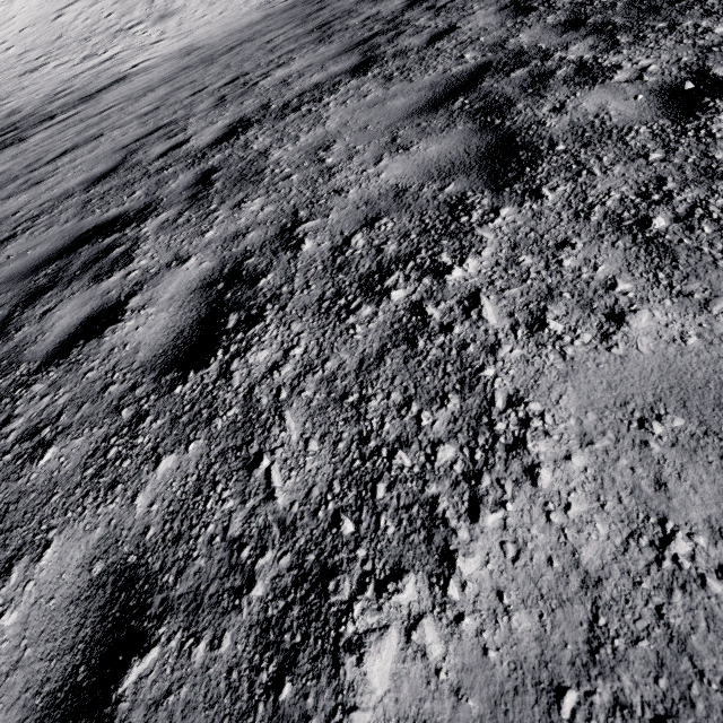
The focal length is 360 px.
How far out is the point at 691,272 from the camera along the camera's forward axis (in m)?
1.39

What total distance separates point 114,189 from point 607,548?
19.9 ft

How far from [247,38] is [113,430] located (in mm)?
15710

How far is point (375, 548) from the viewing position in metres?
1.08

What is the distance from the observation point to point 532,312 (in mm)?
1484

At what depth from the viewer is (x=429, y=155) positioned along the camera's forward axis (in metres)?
2.69

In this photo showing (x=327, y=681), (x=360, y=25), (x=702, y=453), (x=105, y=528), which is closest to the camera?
(x=327, y=681)

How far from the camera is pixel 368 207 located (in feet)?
7.99

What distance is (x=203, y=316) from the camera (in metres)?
2.13

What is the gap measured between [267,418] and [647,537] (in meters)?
1.29

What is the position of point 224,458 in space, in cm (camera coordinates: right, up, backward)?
(-55, -38, -144)

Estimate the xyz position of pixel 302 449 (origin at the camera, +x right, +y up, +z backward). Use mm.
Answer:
(-224, -331, -1368)

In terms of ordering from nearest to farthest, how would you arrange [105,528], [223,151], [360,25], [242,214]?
[105,528], [242,214], [223,151], [360,25]

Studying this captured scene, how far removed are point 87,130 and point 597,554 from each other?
42.0 ft

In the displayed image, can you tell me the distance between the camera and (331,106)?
14.1 feet

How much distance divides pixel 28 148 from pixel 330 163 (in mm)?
12029

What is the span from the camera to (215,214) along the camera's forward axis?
10.3 ft

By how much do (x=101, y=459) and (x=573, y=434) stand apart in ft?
6.26

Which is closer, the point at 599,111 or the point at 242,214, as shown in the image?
the point at 599,111

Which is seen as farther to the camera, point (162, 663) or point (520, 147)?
point (520, 147)

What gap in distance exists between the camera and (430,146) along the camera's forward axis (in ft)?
9.14

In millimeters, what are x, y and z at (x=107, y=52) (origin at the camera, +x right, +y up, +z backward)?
(-14568, 17748, -20766)

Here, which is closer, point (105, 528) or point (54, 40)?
point (105, 528)
